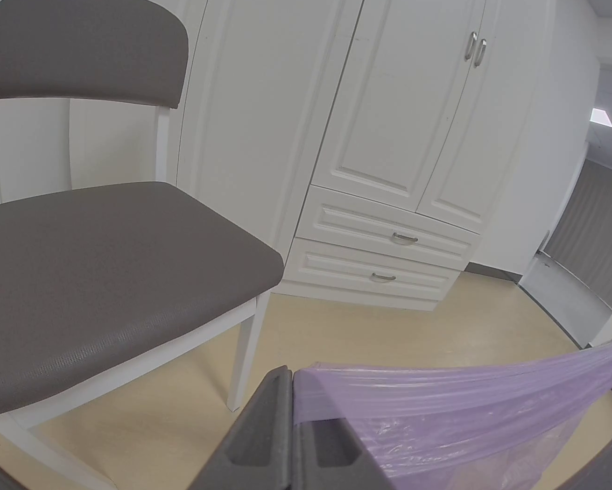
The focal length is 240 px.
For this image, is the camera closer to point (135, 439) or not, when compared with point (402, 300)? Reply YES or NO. YES.
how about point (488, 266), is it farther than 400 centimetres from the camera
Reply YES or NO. NO.
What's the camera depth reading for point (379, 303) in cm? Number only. 104.1
